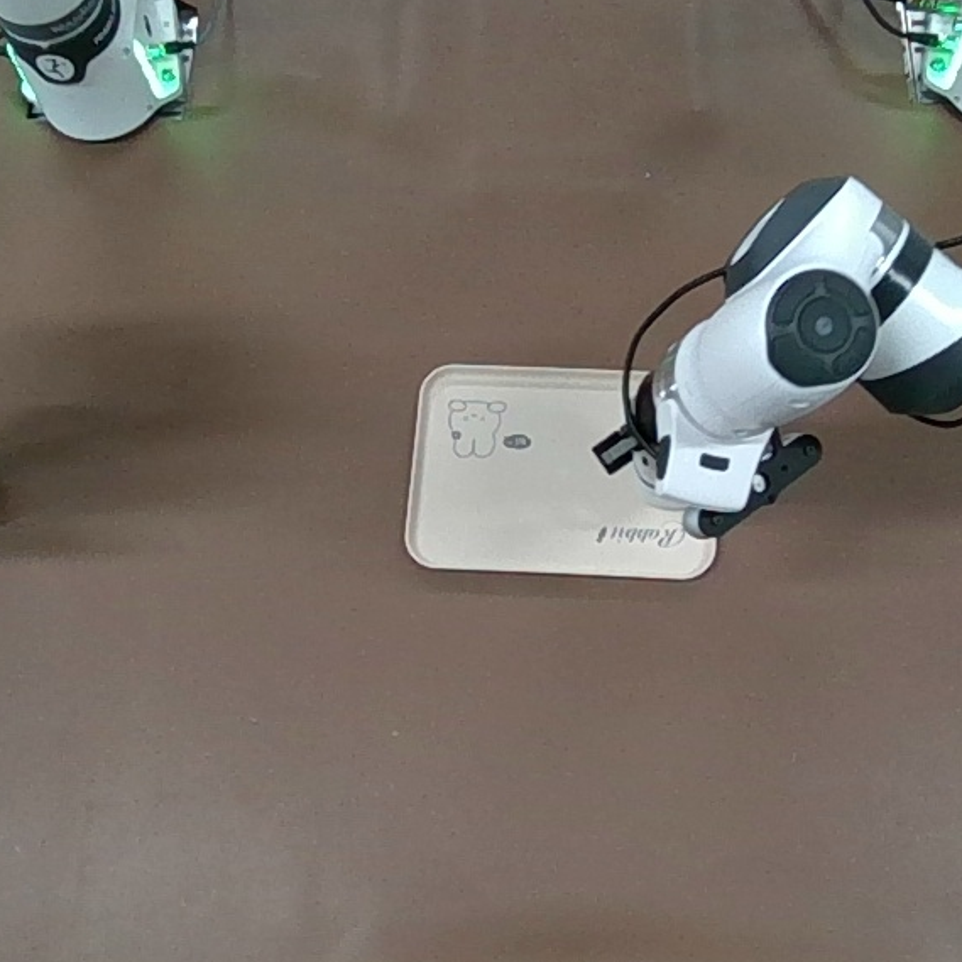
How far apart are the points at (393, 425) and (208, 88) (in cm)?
49.5
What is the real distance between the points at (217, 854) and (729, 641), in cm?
51.1
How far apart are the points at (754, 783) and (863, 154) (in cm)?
70.8
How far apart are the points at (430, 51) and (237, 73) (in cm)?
22.8
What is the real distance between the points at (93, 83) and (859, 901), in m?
1.135
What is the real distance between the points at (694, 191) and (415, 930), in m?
0.814
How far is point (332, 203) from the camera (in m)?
1.252
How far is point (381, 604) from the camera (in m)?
1.085
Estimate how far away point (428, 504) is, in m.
1.122
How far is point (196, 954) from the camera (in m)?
0.981
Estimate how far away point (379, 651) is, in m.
1.071
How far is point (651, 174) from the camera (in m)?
1.249
